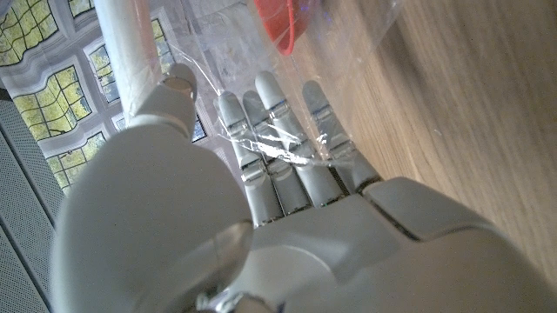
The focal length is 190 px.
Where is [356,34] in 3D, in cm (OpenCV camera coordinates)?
(7.9, -11.2, 18.5)

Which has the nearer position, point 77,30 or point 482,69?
point 482,69

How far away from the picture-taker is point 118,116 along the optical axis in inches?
26.17

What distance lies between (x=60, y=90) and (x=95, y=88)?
0.439ft

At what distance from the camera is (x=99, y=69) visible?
66.1cm

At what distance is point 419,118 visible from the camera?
15.7 centimetres

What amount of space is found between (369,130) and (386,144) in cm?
2.9

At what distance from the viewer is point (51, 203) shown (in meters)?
1.21

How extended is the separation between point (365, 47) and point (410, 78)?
55mm

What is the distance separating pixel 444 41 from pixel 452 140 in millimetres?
62

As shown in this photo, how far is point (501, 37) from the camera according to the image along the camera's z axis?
0.299 feet

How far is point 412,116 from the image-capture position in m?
0.16

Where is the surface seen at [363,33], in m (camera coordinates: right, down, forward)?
(0.081, -0.107, 0.176)

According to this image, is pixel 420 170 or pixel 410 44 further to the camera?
pixel 420 170

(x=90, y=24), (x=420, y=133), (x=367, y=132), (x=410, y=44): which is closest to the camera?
(x=410, y=44)

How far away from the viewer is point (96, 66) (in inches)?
26.03

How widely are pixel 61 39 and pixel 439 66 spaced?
1049 mm

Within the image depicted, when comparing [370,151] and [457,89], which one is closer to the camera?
[457,89]

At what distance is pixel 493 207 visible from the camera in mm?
129

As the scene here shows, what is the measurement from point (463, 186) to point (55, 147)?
107.8cm

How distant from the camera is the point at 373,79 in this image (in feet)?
0.62

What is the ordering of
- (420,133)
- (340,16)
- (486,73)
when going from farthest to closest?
(340,16) > (420,133) > (486,73)

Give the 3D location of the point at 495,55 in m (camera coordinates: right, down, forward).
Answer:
(0.109, -0.048, 0.096)
